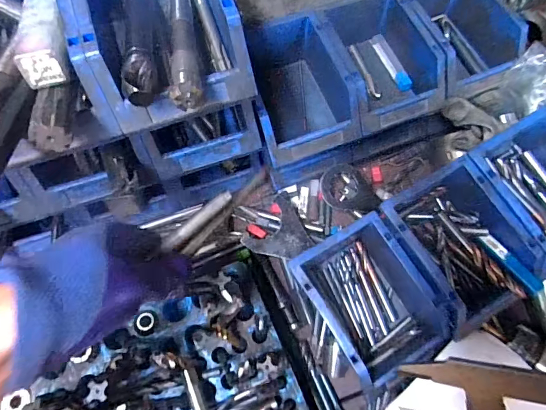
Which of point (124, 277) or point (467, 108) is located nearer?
point (124, 277)

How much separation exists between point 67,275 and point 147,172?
0.17 m

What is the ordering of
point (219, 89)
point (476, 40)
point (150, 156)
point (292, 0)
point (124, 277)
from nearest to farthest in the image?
point (124, 277) < point (219, 89) < point (150, 156) < point (292, 0) < point (476, 40)

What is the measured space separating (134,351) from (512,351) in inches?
14.86

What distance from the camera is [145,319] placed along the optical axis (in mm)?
404

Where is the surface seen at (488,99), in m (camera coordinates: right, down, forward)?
(0.246, -0.120, 0.423)

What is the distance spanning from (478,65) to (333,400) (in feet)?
1.41

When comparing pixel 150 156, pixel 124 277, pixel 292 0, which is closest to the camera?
pixel 124 277

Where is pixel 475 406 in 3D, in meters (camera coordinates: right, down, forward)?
(0.097, 0.097, 0.183)

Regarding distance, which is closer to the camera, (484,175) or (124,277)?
(124,277)

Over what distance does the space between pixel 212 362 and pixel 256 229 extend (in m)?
0.16

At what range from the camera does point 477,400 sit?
7.15 inches

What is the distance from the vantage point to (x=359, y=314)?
16.35 inches

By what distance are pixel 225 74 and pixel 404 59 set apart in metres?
0.28

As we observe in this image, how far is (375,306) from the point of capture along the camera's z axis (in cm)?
41.8

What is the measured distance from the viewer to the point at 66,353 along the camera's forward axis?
0.715 ft

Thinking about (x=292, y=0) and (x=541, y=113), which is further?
(x=292, y=0)

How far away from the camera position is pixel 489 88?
42.9cm

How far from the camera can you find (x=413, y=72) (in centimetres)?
45.1

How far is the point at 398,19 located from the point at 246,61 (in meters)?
0.26

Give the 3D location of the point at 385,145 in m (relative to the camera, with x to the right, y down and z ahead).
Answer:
(0.143, -0.076, 0.482)

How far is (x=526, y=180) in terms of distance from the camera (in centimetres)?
41.0

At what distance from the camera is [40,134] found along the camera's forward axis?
0.792ft
